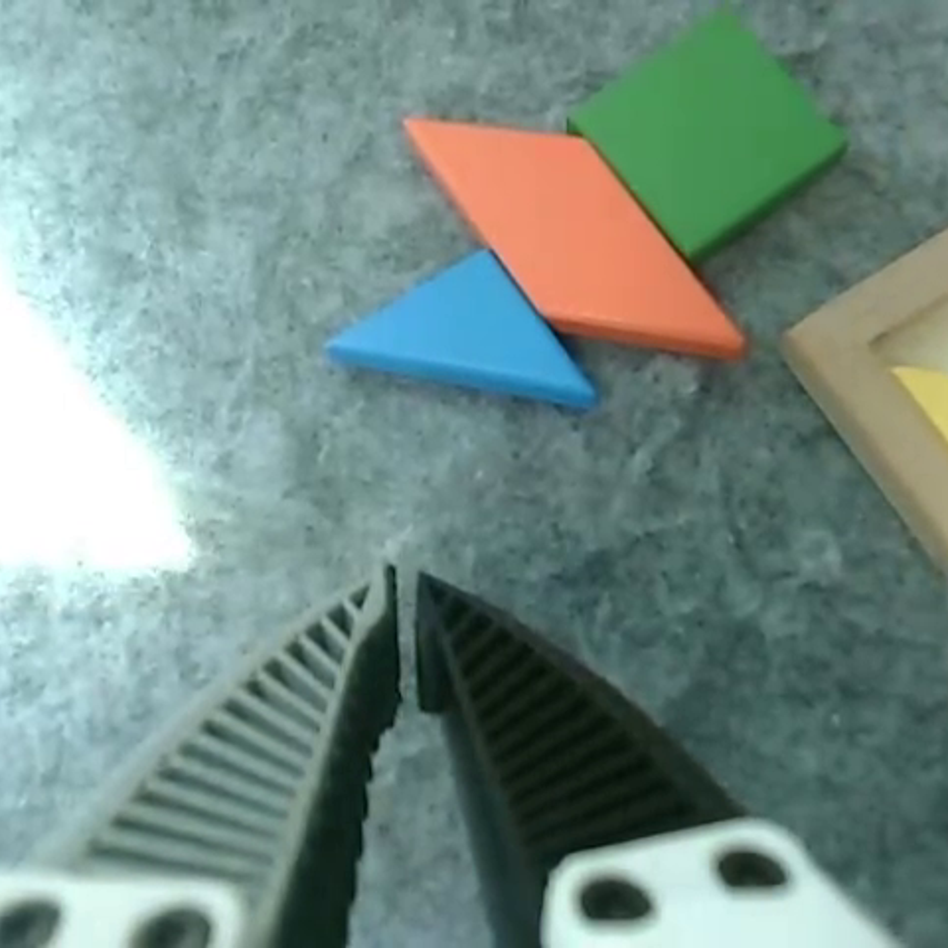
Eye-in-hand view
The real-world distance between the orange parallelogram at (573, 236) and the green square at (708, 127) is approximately 2.8 cm.
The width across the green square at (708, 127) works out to 3.2 cm.
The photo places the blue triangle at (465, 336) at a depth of 13.9 cm.
